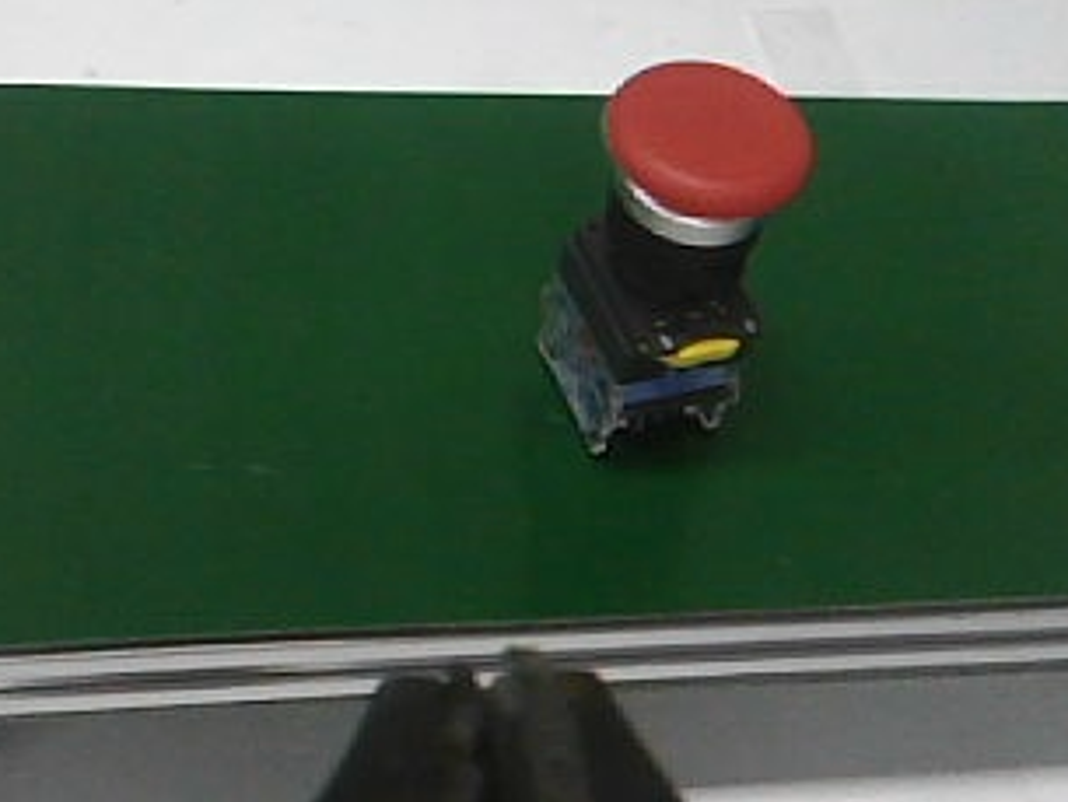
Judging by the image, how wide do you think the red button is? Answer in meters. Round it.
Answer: 0.04
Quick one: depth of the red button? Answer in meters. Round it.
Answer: 0.30
